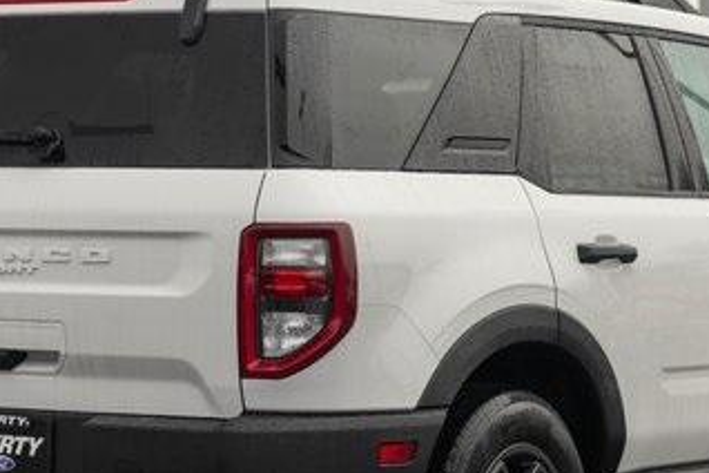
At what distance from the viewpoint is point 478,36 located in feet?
21.8

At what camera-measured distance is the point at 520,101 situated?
265 inches

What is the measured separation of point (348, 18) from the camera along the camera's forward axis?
20.5 feet

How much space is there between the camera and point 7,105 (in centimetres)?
645

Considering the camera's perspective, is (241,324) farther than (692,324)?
No

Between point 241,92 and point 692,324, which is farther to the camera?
point 692,324

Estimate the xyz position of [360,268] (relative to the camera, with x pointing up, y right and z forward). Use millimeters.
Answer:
(-76, 13, 5918)

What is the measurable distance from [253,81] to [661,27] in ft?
6.04

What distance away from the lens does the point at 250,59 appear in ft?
20.0

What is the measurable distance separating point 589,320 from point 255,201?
122 cm

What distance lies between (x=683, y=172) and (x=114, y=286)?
1968 millimetres

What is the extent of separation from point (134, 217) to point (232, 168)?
0.90ft

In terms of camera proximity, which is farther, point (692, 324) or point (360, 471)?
point (692, 324)

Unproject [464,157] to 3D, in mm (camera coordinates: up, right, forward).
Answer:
(201, 281, 6439)

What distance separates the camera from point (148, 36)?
6267 mm

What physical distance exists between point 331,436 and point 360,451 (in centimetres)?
9

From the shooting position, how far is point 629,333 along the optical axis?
690cm

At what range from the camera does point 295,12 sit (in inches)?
242

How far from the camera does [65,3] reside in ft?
21.1

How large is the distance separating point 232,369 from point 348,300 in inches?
12.5

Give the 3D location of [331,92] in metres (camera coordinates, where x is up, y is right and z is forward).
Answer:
(0.35, -0.06, 6.12)
